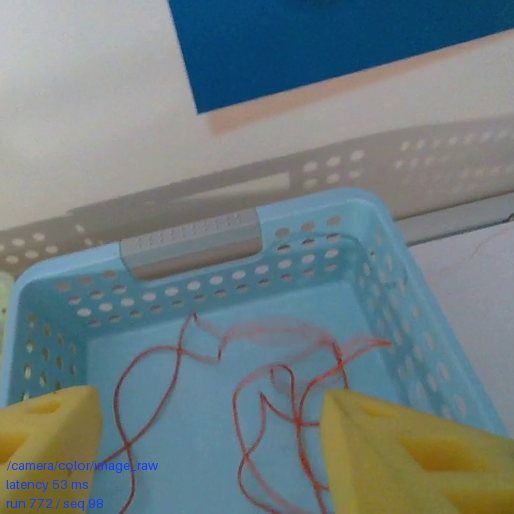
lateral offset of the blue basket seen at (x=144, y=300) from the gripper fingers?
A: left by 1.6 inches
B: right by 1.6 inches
A
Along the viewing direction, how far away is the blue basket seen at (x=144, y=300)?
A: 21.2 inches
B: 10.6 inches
B
